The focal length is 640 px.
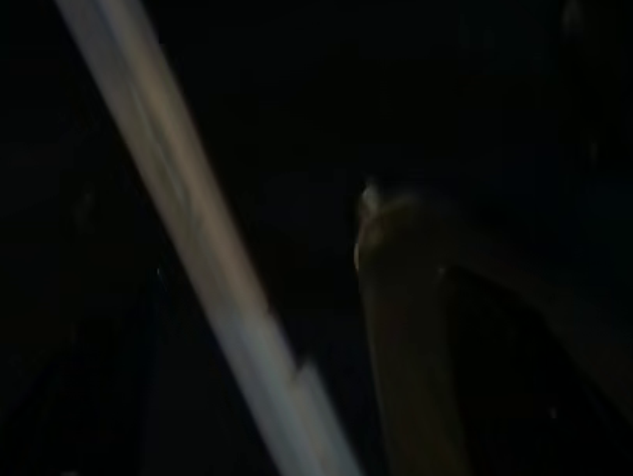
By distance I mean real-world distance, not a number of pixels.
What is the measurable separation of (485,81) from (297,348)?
0.971 feet

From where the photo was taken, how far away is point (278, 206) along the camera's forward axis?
579 millimetres

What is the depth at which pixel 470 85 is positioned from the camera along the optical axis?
555 millimetres

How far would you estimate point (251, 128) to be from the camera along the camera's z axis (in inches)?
22.16

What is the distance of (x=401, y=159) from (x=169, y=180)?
8.40 inches

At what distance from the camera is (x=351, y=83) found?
1.817ft

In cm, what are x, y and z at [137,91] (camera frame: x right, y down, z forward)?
(-16.0, -13.1, 55.2)

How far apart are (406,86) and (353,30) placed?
6.7cm

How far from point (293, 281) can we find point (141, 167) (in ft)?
0.578

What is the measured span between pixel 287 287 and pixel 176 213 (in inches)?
4.94

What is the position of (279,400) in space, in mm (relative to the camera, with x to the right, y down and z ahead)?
(-36, 157, 619)

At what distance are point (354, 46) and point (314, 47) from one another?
3.5 cm

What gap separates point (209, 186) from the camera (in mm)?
591

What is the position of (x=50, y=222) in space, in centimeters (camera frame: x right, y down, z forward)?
(-24.7, -1.5, 57.1)

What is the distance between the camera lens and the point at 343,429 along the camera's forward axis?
62.5cm

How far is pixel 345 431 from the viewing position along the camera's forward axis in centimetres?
62.4

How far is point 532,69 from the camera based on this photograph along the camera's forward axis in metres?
0.552

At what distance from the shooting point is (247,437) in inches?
24.38
